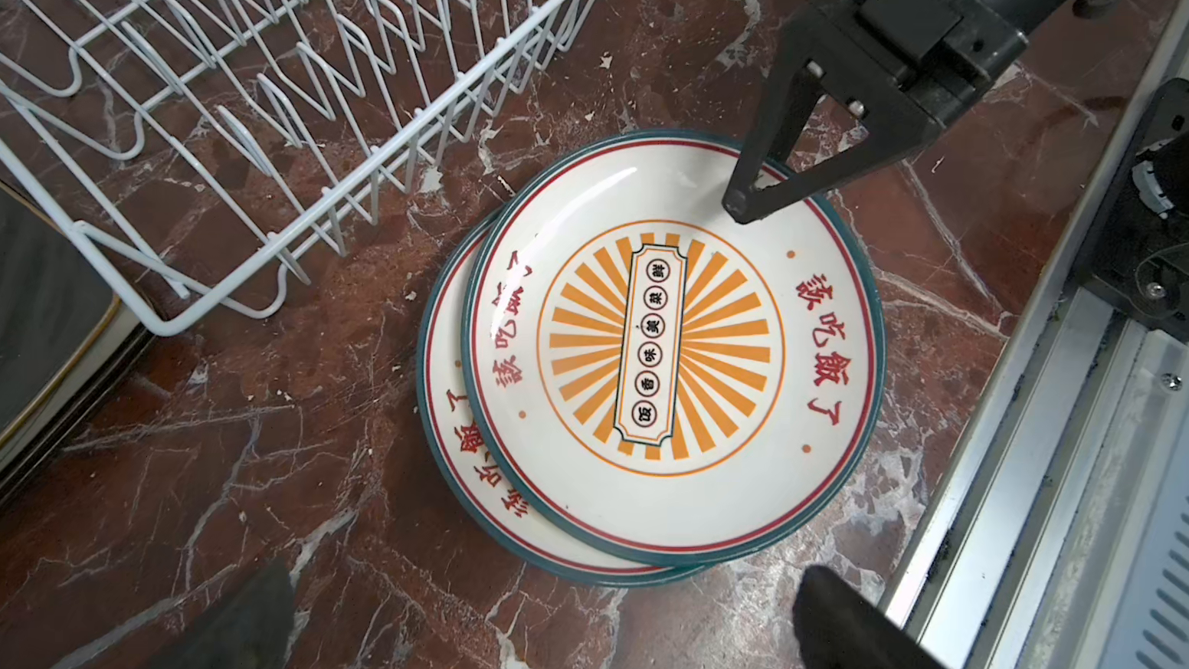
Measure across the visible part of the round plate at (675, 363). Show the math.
Actual size ~ 20.1 cm
Edges: (489, 235), (852, 467)
Size in the image = sqrt((852 - 489)**2 + (467 - 235)**2) = 431 px
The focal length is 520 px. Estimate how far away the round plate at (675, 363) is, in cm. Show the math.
Distance from the camera = focal length * actual size / size in the image = 520 * 20.1 / 431 = 24.3 cm
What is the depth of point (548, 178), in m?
0.280
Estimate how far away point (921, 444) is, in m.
0.288
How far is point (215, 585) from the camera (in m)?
0.254
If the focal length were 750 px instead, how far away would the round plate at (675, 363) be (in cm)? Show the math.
Distance from the camera = focal length * actual size / size in the image = 750 * 20.1 / 431 = 35.0 cm
